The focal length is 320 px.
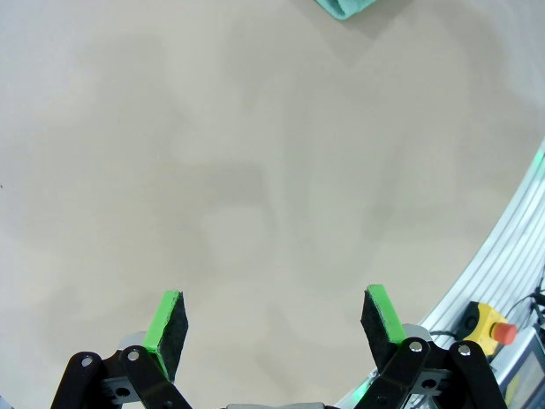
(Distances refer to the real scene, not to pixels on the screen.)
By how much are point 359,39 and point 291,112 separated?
101mm

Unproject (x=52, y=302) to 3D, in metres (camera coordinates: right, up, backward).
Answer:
(-0.204, -0.090, -0.237)

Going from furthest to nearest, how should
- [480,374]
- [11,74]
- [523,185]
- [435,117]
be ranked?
[523,185] → [435,117] → [11,74] → [480,374]

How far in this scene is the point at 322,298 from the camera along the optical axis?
11.15 inches

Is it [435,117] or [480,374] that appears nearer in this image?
[480,374]

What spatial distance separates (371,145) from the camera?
10.93 inches

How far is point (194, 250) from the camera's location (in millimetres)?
258

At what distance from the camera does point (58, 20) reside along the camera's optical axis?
8.38 inches

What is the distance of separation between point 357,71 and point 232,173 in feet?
0.48

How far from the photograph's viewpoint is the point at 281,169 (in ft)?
0.87

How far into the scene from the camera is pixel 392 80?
0.28 m

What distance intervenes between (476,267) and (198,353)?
1.611 feet

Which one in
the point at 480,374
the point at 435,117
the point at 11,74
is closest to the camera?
the point at 480,374

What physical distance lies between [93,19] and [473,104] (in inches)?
15.54

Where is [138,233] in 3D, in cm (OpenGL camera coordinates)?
(-11.1, -2.4, -24.8)

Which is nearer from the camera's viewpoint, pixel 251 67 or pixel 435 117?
pixel 251 67

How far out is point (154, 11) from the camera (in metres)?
0.23

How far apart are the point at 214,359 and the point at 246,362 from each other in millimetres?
31

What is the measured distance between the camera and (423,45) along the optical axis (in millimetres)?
279

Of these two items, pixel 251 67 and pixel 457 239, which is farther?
pixel 457 239

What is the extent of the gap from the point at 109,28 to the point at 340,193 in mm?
253

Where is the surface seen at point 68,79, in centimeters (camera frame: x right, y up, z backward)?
(-17.7, 10.9, -22.3)

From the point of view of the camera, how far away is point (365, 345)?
0.30m
